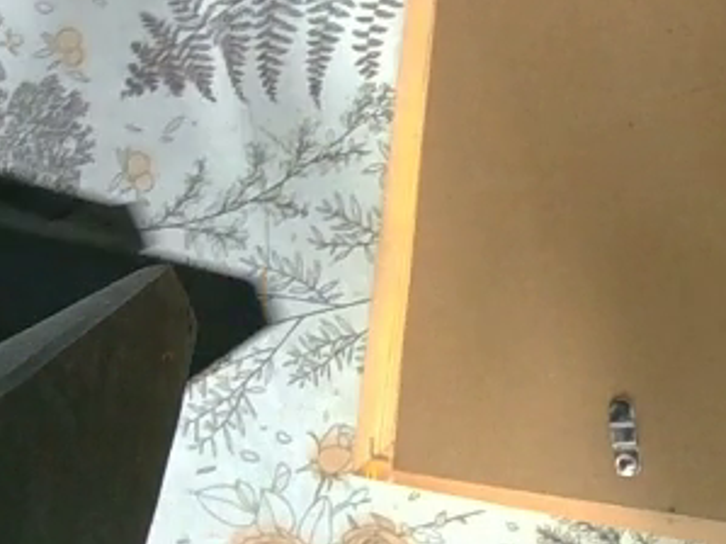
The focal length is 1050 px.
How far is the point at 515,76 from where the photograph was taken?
1.109 ft

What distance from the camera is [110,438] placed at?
12.7 centimetres

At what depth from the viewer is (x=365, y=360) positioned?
0.36m

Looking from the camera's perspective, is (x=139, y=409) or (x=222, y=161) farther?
(x=222, y=161)

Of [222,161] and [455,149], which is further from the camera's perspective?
[222,161]

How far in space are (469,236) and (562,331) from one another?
43 millimetres

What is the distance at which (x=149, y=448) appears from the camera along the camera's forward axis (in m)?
0.14

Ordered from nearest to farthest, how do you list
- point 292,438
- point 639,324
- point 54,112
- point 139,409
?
point 139,409, point 639,324, point 292,438, point 54,112

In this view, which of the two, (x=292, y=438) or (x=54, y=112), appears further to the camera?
(x=54, y=112)

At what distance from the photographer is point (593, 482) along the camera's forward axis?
326 mm

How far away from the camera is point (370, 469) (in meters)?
0.36

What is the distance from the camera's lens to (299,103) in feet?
1.27

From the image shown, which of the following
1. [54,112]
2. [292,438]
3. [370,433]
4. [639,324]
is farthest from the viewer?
[54,112]

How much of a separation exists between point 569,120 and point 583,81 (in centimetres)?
1.3

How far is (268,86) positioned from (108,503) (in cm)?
28.1

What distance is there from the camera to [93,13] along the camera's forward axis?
42.0 cm

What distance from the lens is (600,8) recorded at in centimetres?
32.8

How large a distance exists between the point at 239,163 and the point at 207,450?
0.349 feet

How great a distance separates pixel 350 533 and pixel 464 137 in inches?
5.77

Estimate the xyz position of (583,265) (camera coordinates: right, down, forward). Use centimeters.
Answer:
(7.0, -0.2, 32.8)

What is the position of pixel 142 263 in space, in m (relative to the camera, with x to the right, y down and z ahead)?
(-0.047, -0.002, 0.236)

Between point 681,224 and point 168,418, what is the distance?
212mm

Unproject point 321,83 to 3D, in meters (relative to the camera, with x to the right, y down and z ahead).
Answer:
(-0.014, -0.069, 0.383)
